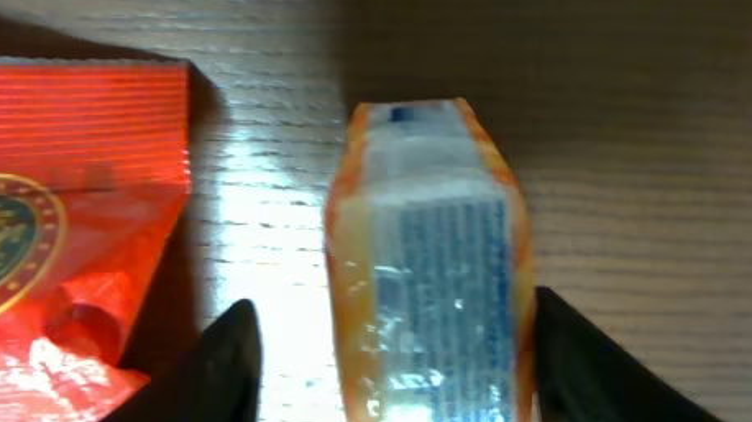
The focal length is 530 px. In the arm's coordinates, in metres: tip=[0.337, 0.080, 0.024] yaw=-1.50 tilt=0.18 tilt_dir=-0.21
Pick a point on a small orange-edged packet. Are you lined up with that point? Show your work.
Small orange-edged packet: pixel (429, 256)
Where the gripper would land: (381, 341)
Error right in the picture ≈ 0.006 m
Error up in the picture ≈ 0.025 m
Picture right, in the arm's axes = (cos(yaw), sin(yaw)) = (cos(-1.50), sin(-1.50)) = (0.071, -0.997)
Picture up, in the arm's axes = (-sin(yaw), cos(yaw)) = (0.997, 0.071)
Move = error right × picture right + error up × picture up = 0.006 × (0.071, -0.997) + 0.025 × (0.997, 0.071) = (0.025, -0.004) m
Target = tip + move = (0.337, 0.080) + (0.025, -0.004) = (0.362, 0.076) m
Distance to move = √(0.025² + (-0.004)²) = 0.025 m
Lined up (within 0.02 m)? 0.025 ≥ 0.02, so no
